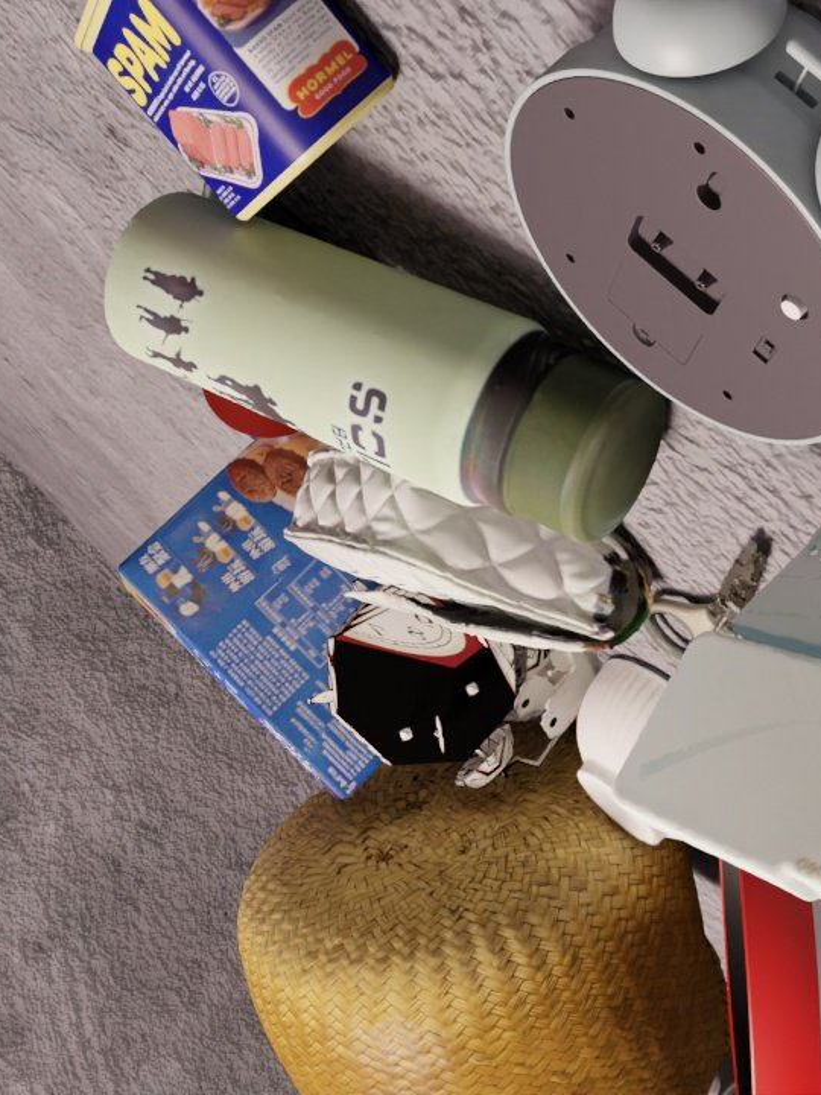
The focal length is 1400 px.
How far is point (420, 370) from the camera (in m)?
0.519
